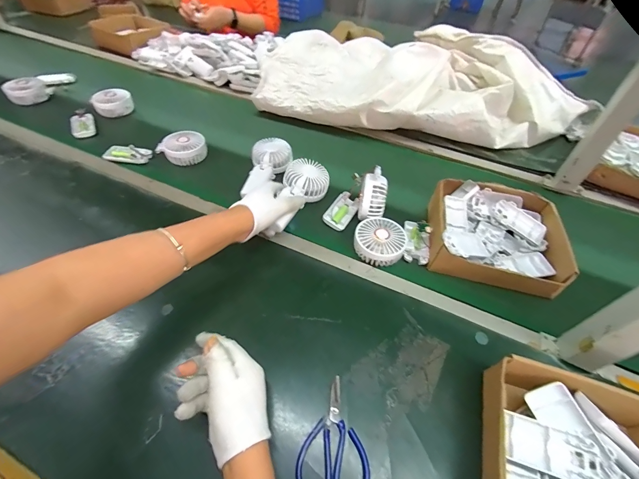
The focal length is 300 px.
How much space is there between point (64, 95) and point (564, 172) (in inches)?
50.58

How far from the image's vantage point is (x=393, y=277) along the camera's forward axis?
507mm

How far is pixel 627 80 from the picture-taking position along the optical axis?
53.5cm

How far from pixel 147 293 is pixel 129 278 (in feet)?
0.125

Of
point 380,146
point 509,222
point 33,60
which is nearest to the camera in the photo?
point 509,222

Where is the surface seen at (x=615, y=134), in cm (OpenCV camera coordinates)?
(55.8, -19.8, 57.3)

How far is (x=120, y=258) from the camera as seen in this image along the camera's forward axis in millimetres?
353

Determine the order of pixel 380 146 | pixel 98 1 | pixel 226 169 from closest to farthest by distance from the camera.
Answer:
pixel 226 169, pixel 380 146, pixel 98 1

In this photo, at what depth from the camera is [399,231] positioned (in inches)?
20.86

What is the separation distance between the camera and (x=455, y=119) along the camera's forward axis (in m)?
0.716

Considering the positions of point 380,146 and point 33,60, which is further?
point 33,60

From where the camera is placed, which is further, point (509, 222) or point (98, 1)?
point (98, 1)

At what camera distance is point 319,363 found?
418 millimetres

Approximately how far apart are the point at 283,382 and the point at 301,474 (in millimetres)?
101

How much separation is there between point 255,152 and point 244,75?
16.39 inches

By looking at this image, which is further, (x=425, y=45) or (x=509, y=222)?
(x=425, y=45)

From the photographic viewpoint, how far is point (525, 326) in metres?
0.460

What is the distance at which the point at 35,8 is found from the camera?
1.271 meters

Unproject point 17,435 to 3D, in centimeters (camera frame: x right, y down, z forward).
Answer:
(-35.0, 22.7, 35.2)

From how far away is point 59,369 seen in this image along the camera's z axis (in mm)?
395

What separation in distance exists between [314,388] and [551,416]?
10.50 inches

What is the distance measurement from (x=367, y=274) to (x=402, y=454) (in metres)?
0.246

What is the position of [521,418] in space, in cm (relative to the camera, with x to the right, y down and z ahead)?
(22.1, 19.5, 33.2)
